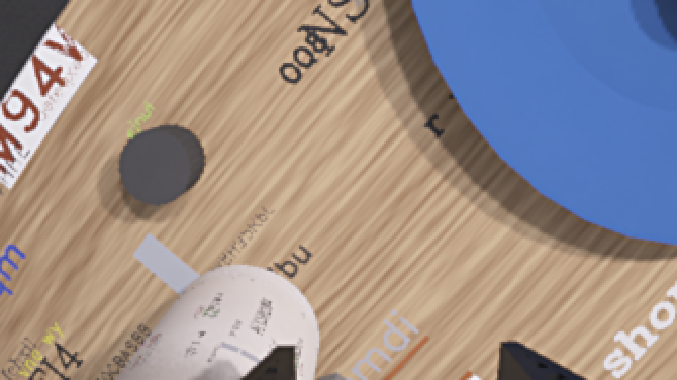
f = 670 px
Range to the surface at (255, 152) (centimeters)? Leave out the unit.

24.4

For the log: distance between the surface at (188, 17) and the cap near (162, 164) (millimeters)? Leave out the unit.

57

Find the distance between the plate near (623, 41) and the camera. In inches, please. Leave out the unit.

8.9

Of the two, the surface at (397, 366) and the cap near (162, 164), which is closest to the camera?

cap near (162, 164)

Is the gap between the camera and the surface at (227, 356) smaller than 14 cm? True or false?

false

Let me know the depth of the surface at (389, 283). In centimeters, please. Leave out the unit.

25.1

